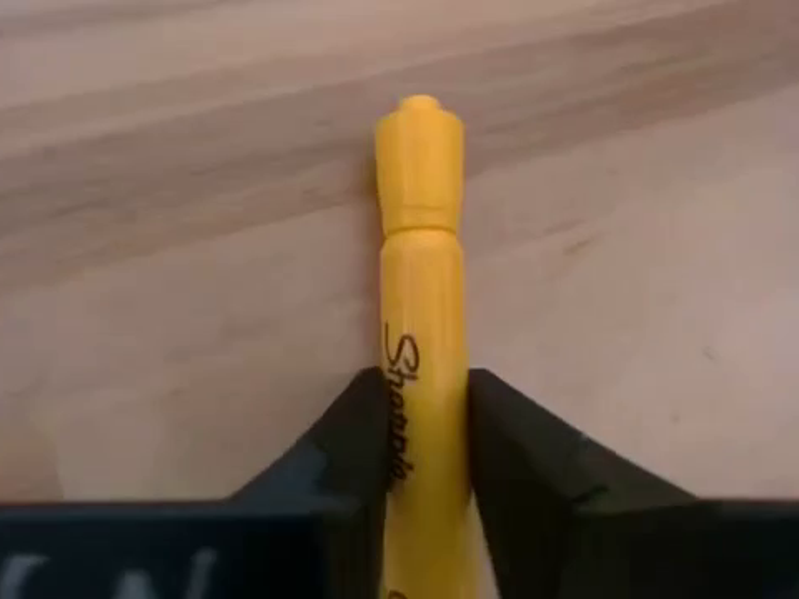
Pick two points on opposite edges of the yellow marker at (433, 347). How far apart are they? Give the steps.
True size ~ 1.4 cm
Opposite edges: (383, 348), (464, 347)
Apparent size = sqrt((464 - 383)**2 + (348 - 347)**2) = 81 px
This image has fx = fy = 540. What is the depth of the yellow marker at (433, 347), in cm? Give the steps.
Distance = focal length * true size / apparent size = 540 * 1.4 / 81 = 9.3 cm
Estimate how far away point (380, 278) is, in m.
0.106
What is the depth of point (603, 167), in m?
0.120
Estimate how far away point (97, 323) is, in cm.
9.4
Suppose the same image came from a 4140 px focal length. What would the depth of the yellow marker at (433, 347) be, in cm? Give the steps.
Distance = focal length * true size / apparent size = 4140 * 1.4 / 81 = 71.6 cm
